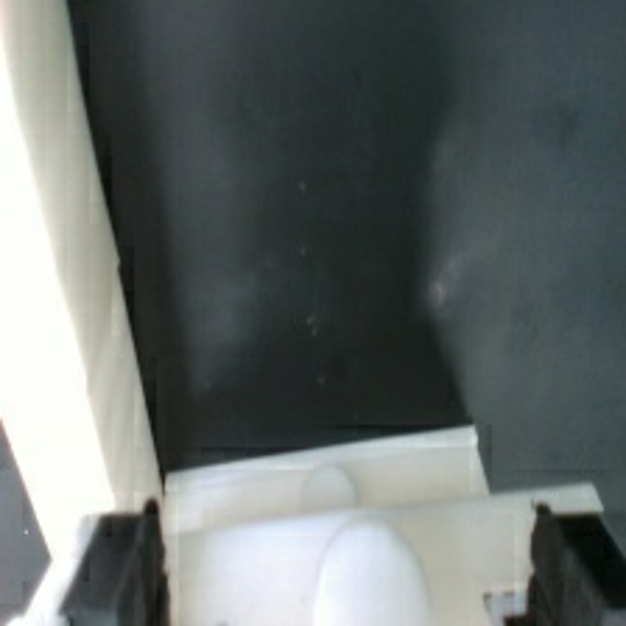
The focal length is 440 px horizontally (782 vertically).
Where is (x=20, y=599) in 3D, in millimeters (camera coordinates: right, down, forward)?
(-120, 66, 178)

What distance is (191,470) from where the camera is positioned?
0.528ft

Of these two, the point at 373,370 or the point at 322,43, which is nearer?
the point at 322,43

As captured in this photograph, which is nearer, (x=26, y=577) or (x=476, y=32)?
(x=476, y=32)

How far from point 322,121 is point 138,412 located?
0.078 metres

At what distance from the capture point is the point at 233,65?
112 mm

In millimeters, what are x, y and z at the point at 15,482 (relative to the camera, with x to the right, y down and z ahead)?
(-106, 34, 155)

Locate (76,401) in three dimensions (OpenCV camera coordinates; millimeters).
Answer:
(-58, 13, 107)

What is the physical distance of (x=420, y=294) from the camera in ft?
0.465

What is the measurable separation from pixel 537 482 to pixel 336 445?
85mm

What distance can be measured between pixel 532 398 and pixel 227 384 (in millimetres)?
110

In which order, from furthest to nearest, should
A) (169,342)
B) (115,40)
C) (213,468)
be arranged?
(213,468) → (169,342) → (115,40)

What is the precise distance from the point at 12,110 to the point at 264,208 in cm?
6.1

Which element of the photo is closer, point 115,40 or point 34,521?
point 115,40

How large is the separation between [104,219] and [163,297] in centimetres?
2.1

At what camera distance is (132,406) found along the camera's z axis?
0.136 meters

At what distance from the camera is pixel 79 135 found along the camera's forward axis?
0.354 ft

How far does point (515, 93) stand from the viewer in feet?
0.396

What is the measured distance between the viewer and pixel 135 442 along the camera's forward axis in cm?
13.8

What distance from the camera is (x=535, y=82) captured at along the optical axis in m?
0.120

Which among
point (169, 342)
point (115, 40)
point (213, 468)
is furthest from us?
point (213, 468)

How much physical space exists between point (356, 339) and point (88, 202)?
8.1 centimetres

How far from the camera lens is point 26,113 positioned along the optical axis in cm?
8.6
